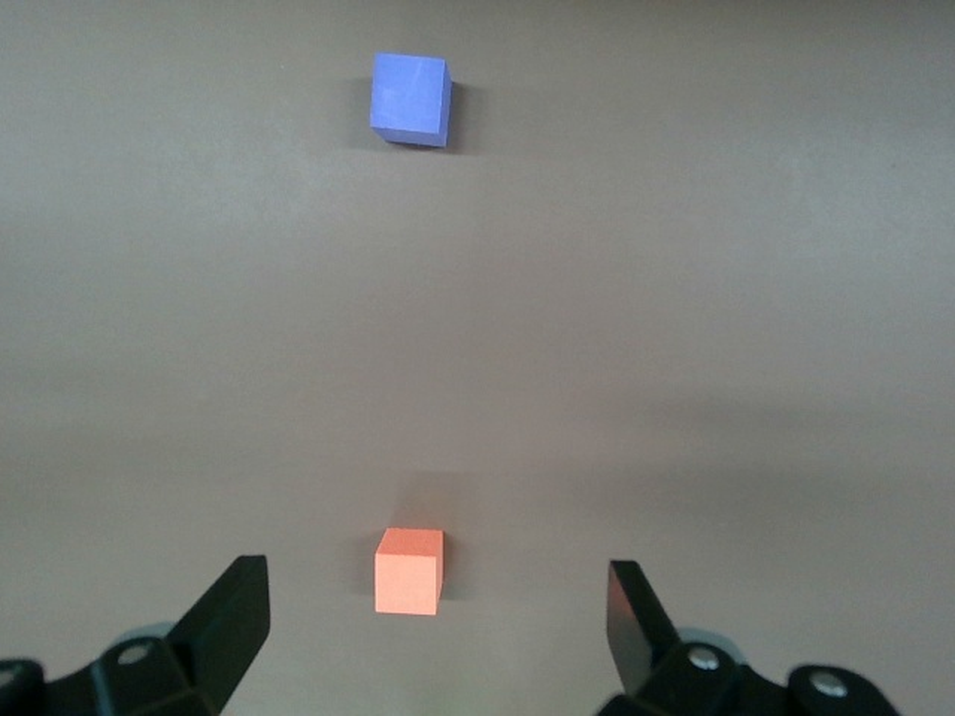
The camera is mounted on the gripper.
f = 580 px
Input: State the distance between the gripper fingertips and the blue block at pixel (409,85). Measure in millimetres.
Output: About 433mm
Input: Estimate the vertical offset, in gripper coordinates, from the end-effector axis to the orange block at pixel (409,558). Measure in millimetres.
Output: Down: 177mm
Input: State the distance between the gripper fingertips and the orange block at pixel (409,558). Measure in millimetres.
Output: About 421mm
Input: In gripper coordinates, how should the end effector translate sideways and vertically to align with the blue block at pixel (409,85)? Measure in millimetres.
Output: Left: 46mm, up: 251mm
